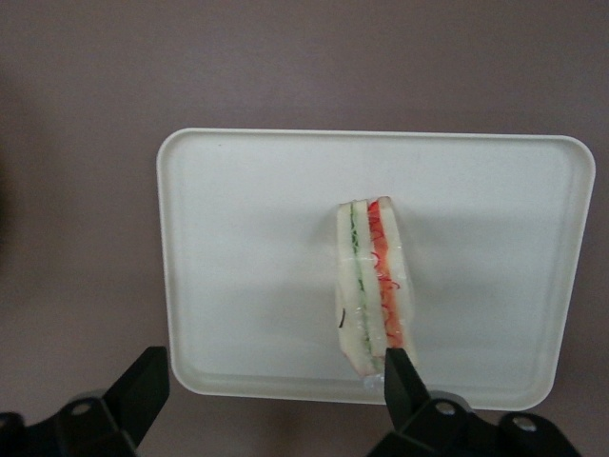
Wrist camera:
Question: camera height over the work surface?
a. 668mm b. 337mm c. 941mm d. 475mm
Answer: b. 337mm

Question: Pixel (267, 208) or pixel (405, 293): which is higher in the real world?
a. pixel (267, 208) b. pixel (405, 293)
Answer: b. pixel (405, 293)

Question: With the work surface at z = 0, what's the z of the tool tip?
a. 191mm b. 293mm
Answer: a. 191mm

